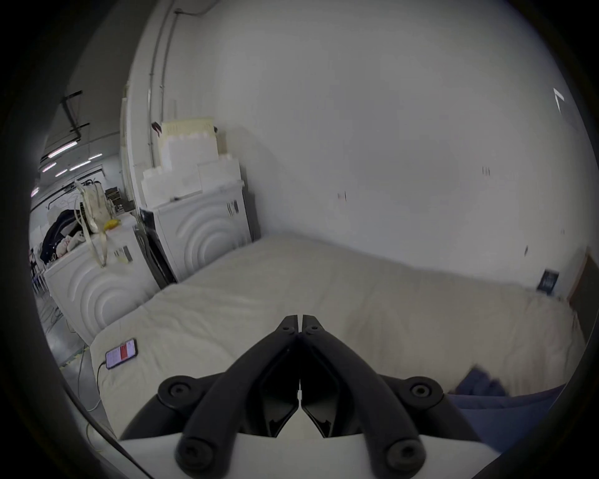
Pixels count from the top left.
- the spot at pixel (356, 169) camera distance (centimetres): 72.1
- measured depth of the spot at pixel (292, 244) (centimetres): 92.7
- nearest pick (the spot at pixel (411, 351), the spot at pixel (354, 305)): spot at pixel (411, 351)
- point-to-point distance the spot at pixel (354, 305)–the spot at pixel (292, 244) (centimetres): 49.6
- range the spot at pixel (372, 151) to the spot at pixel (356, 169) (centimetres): 10.9
